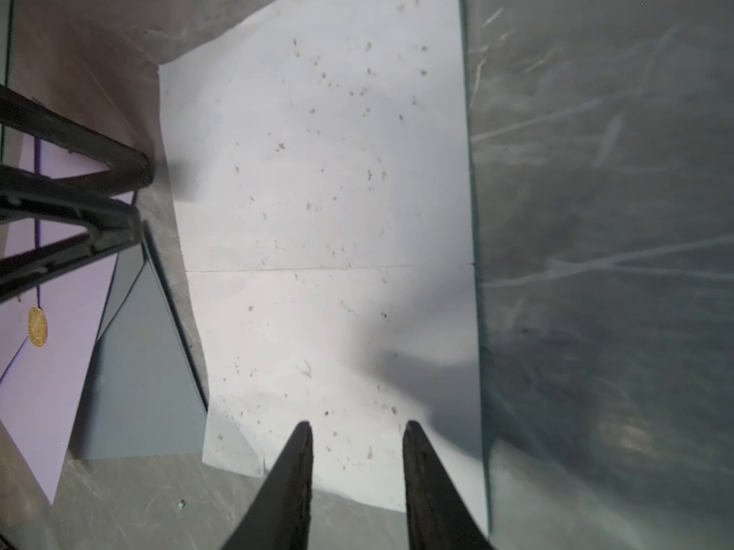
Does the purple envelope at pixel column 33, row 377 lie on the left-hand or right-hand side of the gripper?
left

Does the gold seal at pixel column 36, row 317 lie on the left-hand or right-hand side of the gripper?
left

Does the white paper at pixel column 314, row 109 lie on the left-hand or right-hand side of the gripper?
left

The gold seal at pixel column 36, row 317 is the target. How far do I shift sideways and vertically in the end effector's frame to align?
left: 20.5 cm, then down: 3.6 cm

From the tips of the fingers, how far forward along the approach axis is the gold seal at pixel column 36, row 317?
10.2 cm

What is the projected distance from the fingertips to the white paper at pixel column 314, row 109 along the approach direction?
5.8 cm

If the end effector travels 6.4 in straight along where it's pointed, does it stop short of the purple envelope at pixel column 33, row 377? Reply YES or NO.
NO

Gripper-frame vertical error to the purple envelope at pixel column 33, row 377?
down: 7.5 cm

